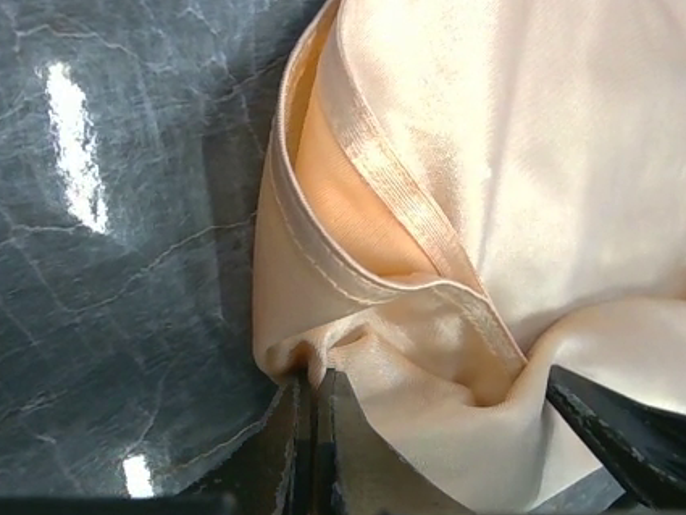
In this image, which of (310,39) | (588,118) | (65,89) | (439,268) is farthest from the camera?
(588,118)

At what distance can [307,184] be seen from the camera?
0.441ft

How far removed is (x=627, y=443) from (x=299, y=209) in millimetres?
112

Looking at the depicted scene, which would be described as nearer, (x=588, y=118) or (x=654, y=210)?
(x=588, y=118)

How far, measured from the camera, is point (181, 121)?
0.369 ft

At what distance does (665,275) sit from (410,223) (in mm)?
160

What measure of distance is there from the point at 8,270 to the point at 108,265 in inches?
0.65

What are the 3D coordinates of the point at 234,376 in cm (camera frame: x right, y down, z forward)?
(-2.4, 2.7, 13.8)

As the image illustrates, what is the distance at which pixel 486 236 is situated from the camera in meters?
0.18

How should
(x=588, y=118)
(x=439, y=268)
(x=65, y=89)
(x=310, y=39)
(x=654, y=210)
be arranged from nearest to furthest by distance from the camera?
1. (x=65, y=89)
2. (x=310, y=39)
3. (x=439, y=268)
4. (x=588, y=118)
5. (x=654, y=210)

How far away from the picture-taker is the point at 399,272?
15.3 centimetres

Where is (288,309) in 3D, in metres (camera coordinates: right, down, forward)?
(-0.012, 0.011, 0.133)

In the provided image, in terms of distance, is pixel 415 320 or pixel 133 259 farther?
pixel 415 320

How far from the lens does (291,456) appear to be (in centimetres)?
9.1

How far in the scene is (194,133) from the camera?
115 millimetres

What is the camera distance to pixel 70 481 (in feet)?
0.39

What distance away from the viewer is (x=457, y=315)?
0.571 feet

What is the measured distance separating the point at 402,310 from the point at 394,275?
0.01 meters

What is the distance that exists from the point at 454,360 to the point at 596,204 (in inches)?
3.10

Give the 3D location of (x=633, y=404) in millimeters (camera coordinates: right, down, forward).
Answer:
(86, 43, 185)

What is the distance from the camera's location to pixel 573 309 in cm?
22.7

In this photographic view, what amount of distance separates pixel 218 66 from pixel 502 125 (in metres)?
0.09

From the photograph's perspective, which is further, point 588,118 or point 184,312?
point 588,118
